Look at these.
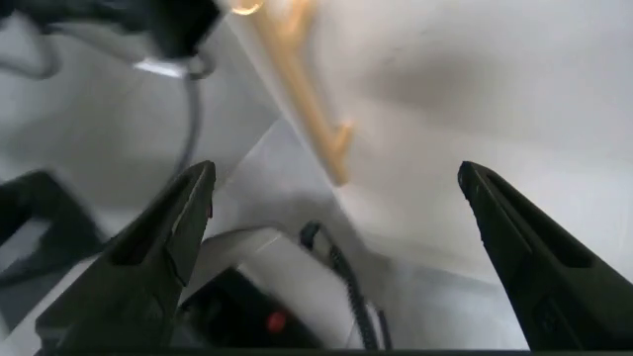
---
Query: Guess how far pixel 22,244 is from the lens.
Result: ~46.4 cm
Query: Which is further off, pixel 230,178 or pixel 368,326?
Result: pixel 230,178
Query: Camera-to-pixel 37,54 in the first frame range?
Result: ~48.1 cm
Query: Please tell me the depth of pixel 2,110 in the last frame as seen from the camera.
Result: ~49.6 cm
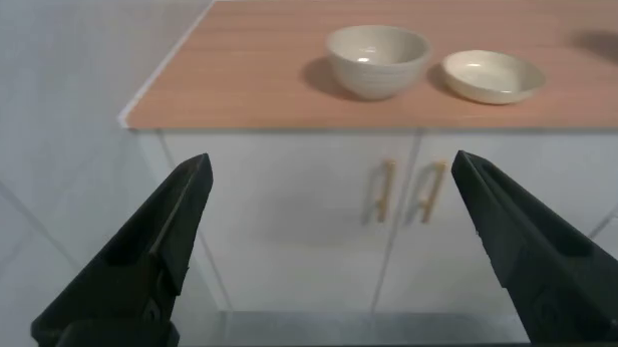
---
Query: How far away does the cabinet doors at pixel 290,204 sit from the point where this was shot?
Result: ~60.3 cm
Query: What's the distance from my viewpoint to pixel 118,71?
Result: ~45.0 cm
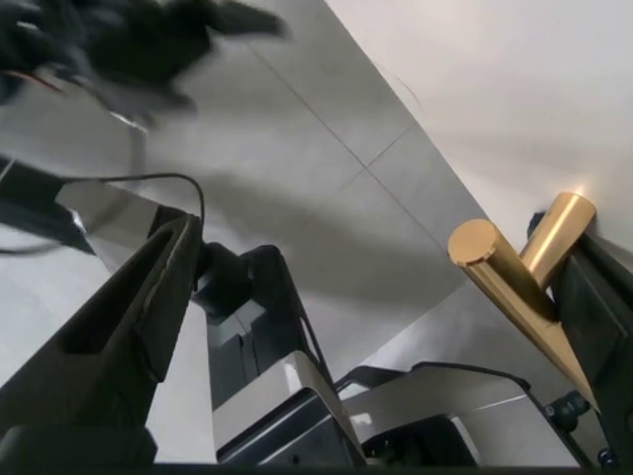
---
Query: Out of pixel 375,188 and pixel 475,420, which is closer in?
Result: pixel 475,420
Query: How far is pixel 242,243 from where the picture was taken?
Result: ~76.3 cm
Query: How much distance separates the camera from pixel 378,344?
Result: ~103.3 cm
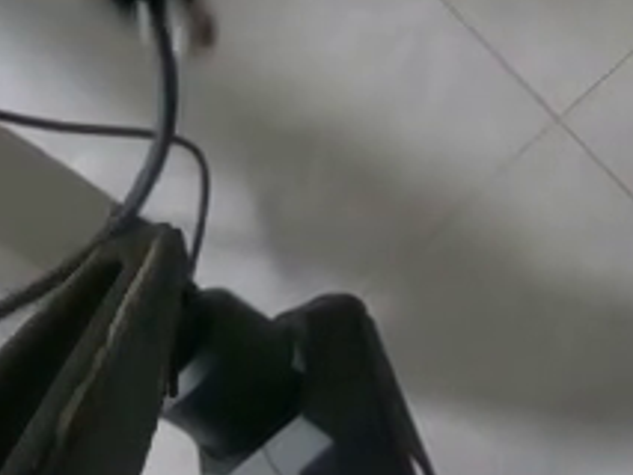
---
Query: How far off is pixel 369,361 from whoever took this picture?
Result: ~62.0 cm
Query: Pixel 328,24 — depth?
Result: ~62.7 cm
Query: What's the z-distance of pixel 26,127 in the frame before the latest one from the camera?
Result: ~56.8 cm
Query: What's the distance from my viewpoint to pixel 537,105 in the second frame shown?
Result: ~48.0 cm
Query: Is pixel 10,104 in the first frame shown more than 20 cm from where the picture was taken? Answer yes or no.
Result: yes
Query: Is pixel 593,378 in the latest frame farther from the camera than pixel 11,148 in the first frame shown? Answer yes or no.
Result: yes
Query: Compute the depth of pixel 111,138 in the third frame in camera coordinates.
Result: ~59.8 cm
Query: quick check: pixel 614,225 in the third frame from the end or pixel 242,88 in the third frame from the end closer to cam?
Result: pixel 242,88 in the third frame from the end
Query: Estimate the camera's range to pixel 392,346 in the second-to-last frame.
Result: ~103.9 cm
